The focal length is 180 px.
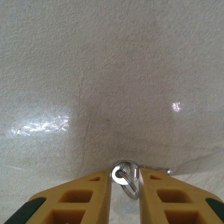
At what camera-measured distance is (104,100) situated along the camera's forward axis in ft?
0.25

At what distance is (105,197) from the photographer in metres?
0.07

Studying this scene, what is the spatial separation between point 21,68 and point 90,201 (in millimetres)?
55

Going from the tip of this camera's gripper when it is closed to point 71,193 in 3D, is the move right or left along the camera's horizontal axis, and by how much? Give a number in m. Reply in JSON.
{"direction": "left", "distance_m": 0.023}

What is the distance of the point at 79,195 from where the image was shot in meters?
0.07

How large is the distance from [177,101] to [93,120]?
0.122 ft

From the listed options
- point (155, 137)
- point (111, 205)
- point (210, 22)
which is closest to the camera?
point (210, 22)

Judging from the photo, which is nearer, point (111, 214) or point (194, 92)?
point (194, 92)

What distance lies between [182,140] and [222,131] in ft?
0.06

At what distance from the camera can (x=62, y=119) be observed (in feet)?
0.27

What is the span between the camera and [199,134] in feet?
0.27

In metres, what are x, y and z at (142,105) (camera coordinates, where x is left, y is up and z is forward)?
(-0.013, 0.003, 0.077)

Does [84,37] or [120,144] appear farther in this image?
[120,144]

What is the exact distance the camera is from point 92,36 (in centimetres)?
6.5

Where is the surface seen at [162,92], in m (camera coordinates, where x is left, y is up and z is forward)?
(-0.021, 0.008, 0.074)

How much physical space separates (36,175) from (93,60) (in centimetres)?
6.7

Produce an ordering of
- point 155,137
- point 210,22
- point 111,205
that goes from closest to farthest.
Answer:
point 210,22 < point 155,137 < point 111,205

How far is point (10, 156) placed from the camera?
0.09m

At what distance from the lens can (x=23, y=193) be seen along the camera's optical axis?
104 millimetres

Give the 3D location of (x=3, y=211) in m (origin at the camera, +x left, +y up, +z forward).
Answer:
(0.063, -0.058, 0.111)

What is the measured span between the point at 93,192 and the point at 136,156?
0.093ft

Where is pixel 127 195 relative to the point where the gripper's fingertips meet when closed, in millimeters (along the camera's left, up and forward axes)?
(-2, -13, 9)

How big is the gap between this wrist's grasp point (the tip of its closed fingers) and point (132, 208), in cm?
2.8

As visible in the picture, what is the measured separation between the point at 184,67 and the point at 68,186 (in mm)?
65

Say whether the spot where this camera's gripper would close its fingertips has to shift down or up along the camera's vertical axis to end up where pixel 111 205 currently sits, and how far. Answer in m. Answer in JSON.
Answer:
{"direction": "down", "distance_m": 0.022}

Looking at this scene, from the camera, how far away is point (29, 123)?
0.08 metres

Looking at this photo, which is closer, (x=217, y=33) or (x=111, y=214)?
(x=217, y=33)
